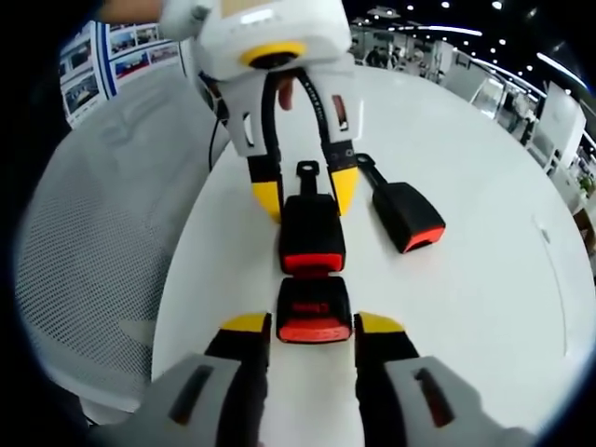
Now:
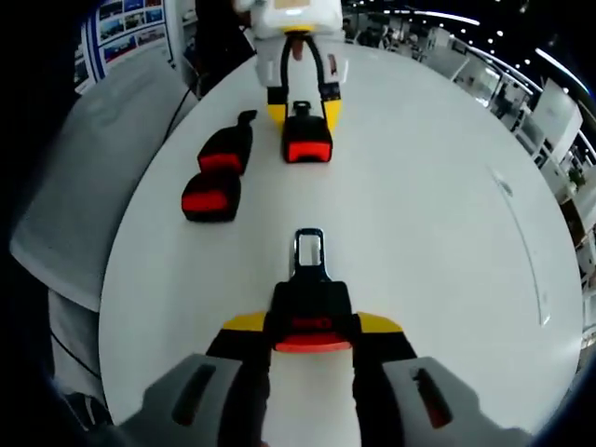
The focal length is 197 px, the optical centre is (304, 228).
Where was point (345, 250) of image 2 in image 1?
[448, 352]
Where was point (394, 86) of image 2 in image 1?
[437, 122]
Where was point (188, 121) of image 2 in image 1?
[224, 165]
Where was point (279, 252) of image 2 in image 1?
hidden
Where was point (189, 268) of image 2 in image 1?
[286, 397]
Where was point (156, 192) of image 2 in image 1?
[203, 279]
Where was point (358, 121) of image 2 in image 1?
[431, 180]
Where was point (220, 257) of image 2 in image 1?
[327, 384]
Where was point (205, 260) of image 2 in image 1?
[308, 388]
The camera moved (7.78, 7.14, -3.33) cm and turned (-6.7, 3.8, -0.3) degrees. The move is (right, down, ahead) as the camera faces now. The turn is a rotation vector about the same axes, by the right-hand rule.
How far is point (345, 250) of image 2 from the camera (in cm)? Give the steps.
In image 1: (448, 352)
Lens distortion: too large to triangulate
Depth ≈ 15.6 cm
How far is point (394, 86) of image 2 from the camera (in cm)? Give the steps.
In image 1: (437, 122)
Lens distortion: too large to triangulate
Depth ≈ 39.3 cm
